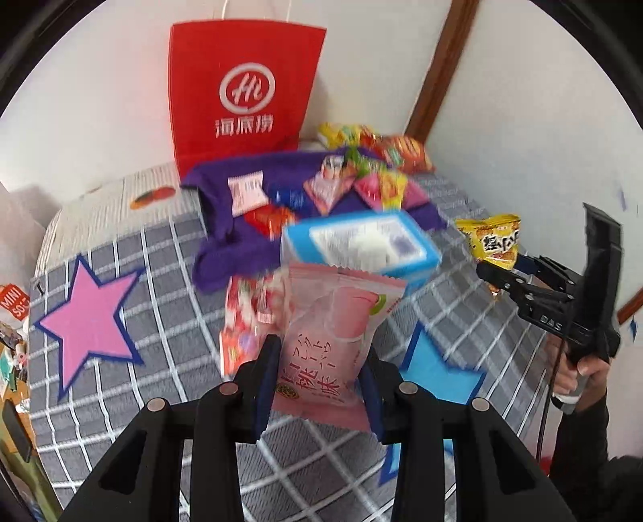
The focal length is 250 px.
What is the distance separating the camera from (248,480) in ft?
0.449

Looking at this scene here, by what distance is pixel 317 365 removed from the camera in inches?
3.89

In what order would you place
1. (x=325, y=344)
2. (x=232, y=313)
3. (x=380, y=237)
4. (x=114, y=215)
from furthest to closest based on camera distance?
(x=114, y=215)
(x=380, y=237)
(x=232, y=313)
(x=325, y=344)

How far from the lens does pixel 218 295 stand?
0.780ft

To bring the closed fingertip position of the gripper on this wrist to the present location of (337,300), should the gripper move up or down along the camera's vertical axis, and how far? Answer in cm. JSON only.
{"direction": "up", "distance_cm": 2.6}

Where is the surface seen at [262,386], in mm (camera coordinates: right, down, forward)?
(-19, 37, 78)

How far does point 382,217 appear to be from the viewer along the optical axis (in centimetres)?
26.7

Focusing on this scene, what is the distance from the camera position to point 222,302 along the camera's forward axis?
0.234 metres

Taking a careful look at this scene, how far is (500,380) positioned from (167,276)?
0.412 meters

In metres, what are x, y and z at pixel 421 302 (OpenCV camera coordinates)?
(0.125, 0.028, 0.277)

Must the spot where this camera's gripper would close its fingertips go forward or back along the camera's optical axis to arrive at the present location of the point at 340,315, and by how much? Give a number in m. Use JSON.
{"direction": "back", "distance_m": 0.032}

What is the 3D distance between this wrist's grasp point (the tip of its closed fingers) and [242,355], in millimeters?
91

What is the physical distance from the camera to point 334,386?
9.7 centimetres

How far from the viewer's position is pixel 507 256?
187mm

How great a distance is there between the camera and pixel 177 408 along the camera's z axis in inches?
2.57

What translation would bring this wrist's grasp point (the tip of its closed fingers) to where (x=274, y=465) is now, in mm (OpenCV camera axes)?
(-32, 109, 19)

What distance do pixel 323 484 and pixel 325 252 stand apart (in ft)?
0.649

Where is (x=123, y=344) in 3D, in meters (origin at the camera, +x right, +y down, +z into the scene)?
(-0.189, 0.064, 0.181)

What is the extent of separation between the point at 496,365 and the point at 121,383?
411 mm

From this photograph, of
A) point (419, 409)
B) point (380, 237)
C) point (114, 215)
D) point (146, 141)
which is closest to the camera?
point (419, 409)

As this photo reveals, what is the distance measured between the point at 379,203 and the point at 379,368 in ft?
1.008

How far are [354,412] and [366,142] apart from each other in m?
0.514

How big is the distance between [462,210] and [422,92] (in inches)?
17.20

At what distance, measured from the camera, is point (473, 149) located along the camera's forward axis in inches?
21.46

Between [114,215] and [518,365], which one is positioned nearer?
[518,365]

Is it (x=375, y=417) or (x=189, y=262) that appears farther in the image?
(x=189, y=262)

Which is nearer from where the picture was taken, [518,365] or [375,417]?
[375,417]
